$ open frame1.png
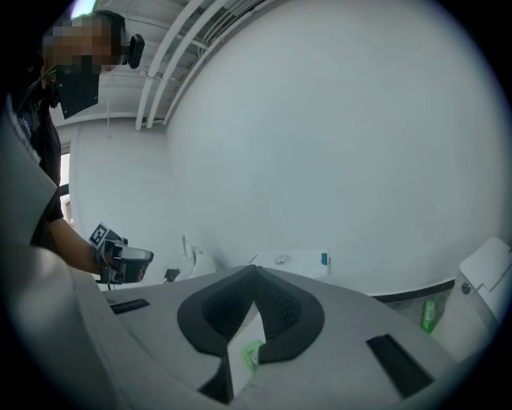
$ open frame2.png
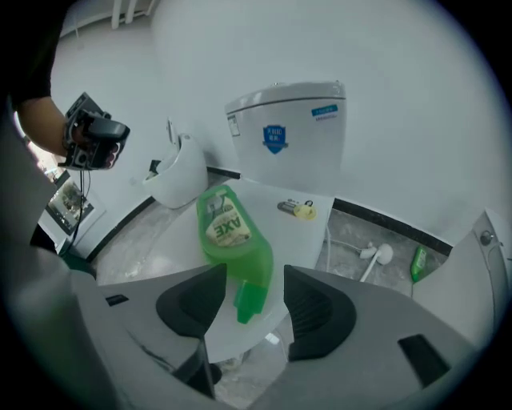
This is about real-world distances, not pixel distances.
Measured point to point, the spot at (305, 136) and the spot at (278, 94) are 15 centimetres apart.
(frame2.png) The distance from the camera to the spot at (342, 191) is 80 centimetres.
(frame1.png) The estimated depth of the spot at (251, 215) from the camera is 110 centimetres.
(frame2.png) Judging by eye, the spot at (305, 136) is 31 centimetres from the camera.
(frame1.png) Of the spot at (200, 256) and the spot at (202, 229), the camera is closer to the spot at (200, 256).
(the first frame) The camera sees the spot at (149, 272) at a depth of 151 centimetres.
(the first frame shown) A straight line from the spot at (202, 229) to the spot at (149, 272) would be 129 centimetres long.
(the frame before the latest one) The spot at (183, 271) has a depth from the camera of 129 centimetres.
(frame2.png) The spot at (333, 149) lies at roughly 29 centimetres from the camera.
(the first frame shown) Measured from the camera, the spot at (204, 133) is 129 centimetres away.
